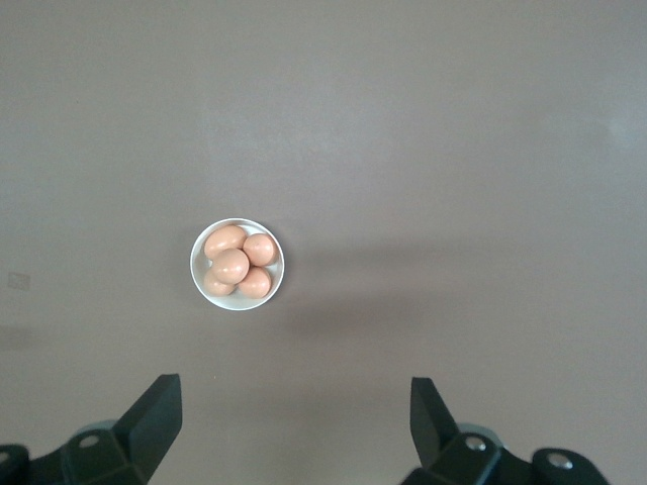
[INFO] depth at the spot at pixel x=244, y=131: 51.5cm
[INFO] Distance (the white bowl at x=234, y=303, the spot at pixel x=435, y=254): 28.0cm
[INFO] distance camera to the white bowl at x=234, y=303: 50.7cm
[INFO] the spot at pixel x=279, y=108 camera depth: 51.1cm
